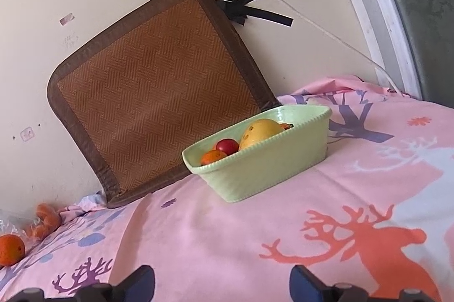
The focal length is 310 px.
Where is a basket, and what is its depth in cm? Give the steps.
Location: (270, 161)
Edges: (202, 179), (328, 119)
Span in the image = √((328 − 202)² + (179 − 119)²) = 140 px
Real span ≈ 15.3 cm
Depth = focal length × real span / span in the image = 310 × 15.3 / 140 = 33.9 cm
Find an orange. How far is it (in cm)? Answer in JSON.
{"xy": [7, 246], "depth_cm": 50.1}
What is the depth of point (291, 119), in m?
0.44
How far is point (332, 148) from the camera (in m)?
0.37
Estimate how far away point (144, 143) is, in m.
0.61
